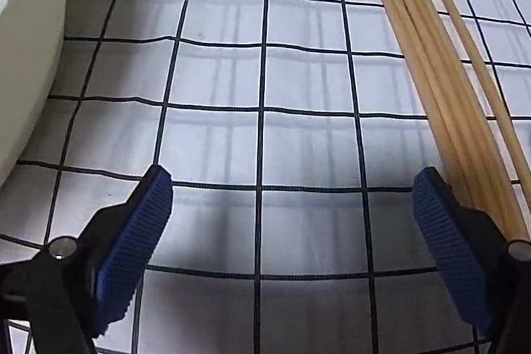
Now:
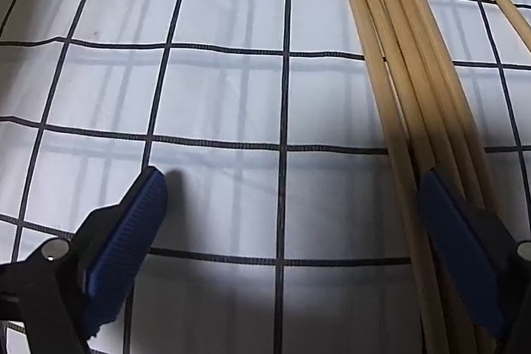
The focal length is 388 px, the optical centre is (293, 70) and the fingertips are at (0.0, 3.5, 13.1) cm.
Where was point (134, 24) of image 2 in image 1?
[232, 29]
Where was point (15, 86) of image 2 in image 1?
[132, 74]
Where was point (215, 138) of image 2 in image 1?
[310, 110]
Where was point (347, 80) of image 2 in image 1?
[394, 72]
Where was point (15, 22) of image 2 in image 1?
[117, 23]
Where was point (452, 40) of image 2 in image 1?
[458, 45]
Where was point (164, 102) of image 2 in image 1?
[268, 86]
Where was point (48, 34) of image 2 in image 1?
[156, 33]
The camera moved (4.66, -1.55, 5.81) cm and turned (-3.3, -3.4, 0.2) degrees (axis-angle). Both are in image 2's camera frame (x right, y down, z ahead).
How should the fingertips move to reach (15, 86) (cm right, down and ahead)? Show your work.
In image 1: (132, 74)
Lens distortion: too large to triangulate
Depth ~ 13.5 cm
Right of the camera ~ -11.9 cm
Down from the camera ~ 0.7 cm
Offset = (right, down, depth) - fingertips = (-11.9, 0.7, 13.5) - (0.0, 3.5, 13.1) = (-11.9, -2.8, 0.4) cm
Is that point where the fingertips would close? no
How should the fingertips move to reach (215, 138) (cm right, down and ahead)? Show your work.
In image 1: (310, 110)
Lens distortion: small
With the camera's turn undone = (310, 110) rotated by (3.3, 3.4, -0.2) degrees = (333, 88)
Shift in x = 333 - 215 = 118 px
Pixels from centre = 333 - 293 = 40 px
Depth = (focal length * move right - pixels from centre * move ahead) / shift = (388 * 4.66 - 40 * 5.81) / 118 = (1808.08 - 232.4) / 118 = 1575.68 / 118 = 13.4 cm
Right of the camera = (x - centre x) * depth / focal length = (215 - 293) * 13.4 / 388 = -2.7 cm
Down from the camera = (y - centre y) * depth / focal length = (138 - 70) * 13.4 / 388 = 2.3 cm
Offset = (right, down, depth) - fingertips = (-2.7, 2.3, 13.4) - (0.0, 3.5, 13.1) = (-2.7, -1.2, 0.3) cm
Is that point where the fingertips would close? maybe
